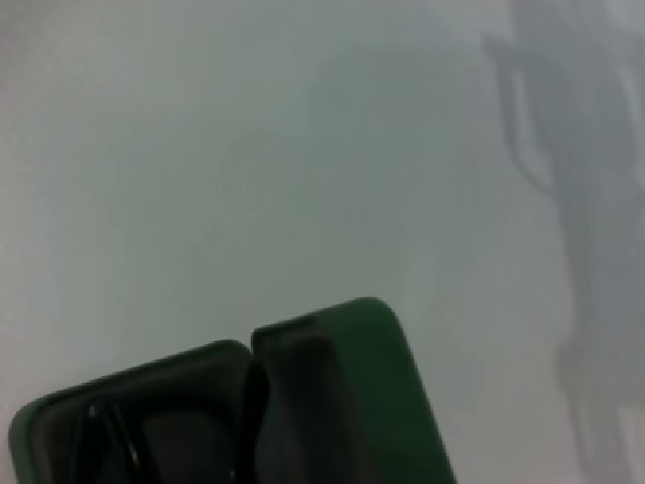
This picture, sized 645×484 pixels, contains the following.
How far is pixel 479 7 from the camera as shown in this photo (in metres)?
0.343

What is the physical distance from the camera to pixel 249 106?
0.867 ft

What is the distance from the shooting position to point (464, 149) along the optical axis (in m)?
0.320

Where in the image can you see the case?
[374, 449]

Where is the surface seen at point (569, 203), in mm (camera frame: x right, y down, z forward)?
(103, -16, 347)

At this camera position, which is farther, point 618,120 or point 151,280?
point 618,120

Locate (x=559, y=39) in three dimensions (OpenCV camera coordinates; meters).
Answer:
(0.105, -0.090, 0.368)

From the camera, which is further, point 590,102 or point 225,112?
point 590,102

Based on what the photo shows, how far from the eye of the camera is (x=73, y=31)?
23.2 cm

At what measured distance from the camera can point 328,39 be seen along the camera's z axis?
292mm

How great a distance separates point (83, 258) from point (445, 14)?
18.7 centimetres

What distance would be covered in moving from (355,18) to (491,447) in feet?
0.528

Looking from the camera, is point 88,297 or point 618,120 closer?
point 88,297

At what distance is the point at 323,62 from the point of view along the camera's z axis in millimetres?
288

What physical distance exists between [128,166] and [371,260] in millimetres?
90

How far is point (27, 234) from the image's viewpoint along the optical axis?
0.209m

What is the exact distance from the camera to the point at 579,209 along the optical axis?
1.147 ft

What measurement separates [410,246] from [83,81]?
126mm
